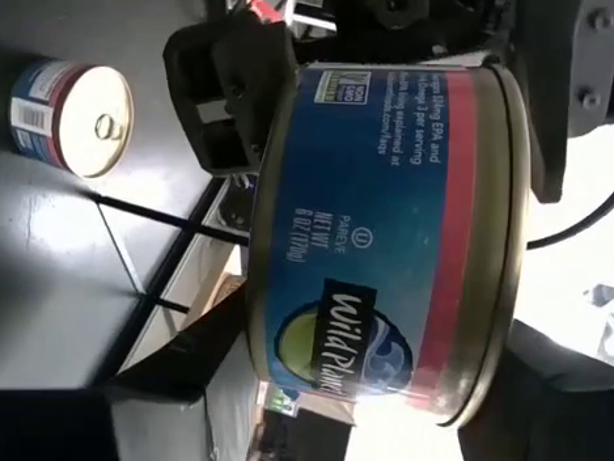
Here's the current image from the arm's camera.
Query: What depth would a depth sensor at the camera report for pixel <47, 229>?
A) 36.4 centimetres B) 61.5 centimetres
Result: A
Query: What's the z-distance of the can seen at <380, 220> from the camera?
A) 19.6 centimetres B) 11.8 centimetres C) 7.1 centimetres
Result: C
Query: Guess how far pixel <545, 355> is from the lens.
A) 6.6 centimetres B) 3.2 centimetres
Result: A
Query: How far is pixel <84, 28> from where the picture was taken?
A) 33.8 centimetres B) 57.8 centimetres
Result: A
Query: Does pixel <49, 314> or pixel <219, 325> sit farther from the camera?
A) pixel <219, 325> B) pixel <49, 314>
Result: B
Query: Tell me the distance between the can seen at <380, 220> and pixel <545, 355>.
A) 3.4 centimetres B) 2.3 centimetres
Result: A
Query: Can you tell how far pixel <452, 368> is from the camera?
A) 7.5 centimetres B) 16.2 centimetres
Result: A
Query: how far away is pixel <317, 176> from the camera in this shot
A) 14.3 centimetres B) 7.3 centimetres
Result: B
